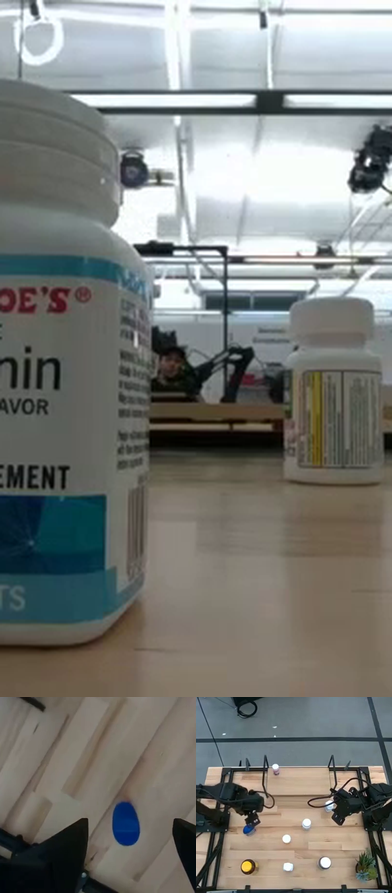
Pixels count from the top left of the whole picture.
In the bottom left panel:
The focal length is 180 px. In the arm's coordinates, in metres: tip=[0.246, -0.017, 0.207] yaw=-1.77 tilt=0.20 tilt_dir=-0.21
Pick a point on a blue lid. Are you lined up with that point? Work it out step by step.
Blue lid: at (126, 823)
Spot straight below the gripper: (122, 788)
Offset right in the picture ~ 0.004 m
Offset up in the picture ~ -0.038 m
Picture right, in the arm's axes = (cos(yaw), sin(yaw)) = (cos(-1.77), sin(-1.77)) = (-0.198, -0.980)
Picture up, in the arm's axes = (-sin(yaw), cos(yaw)) = (0.980, -0.198)
Move = offset right * picture right + offset up * picture up = 0.004 * (-0.198, -0.980) + (-0.038) * (0.980, -0.198) = (-0.038, 0.004) m
Target = tip + move = (0.246, -0.017) + (-0.038, 0.004) = (0.208, -0.013) m
Distance to move = sqrt((-0.038)**2 + 0.004**2) = 0.038 m
Lined up (within 0.02 m)? 0.038 >= 0.02, so no
